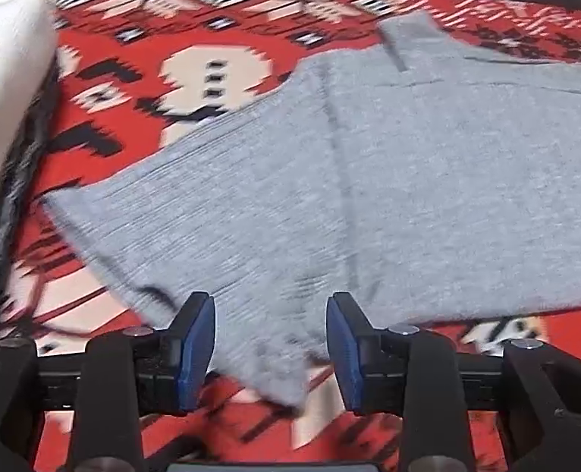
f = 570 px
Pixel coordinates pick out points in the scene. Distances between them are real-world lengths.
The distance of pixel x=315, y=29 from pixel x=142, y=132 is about 18 centimeters.
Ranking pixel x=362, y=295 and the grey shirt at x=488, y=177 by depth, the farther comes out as the grey shirt at x=488, y=177.
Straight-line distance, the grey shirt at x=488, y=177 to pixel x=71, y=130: 23 centimeters.
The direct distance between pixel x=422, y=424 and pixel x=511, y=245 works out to 20 centimeters.
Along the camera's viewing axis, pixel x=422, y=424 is 7 centimeters out.
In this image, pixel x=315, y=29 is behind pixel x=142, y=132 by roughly 11 centimeters.
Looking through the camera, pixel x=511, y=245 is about 25 centimeters away.
